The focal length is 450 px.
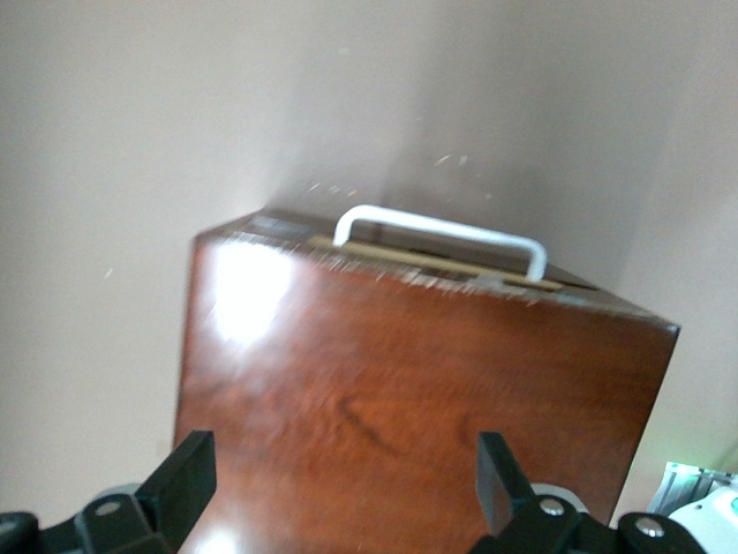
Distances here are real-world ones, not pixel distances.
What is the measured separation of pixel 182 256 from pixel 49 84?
0.216 meters

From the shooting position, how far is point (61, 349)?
523 millimetres

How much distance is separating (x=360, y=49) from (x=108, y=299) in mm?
394

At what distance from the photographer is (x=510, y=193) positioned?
0.495 metres

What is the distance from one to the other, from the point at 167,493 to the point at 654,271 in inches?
22.07

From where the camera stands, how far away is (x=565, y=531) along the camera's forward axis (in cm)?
9.7

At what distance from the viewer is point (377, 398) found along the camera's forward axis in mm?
319

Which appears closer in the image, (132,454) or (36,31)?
(36,31)

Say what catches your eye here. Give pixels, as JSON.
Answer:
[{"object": "handle", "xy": [438, 231]}]

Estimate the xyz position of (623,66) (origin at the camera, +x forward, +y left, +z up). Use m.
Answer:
(0.467, -0.264, 0.227)

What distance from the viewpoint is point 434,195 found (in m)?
0.493

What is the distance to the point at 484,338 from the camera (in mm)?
311

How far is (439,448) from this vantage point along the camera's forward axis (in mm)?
330

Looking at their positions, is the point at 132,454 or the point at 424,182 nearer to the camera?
the point at 424,182

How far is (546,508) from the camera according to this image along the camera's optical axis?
0.343ft

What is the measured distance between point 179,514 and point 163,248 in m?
0.429

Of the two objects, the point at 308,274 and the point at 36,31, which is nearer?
the point at 308,274

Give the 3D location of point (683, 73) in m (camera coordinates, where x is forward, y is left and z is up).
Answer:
(0.470, -0.329, 0.221)
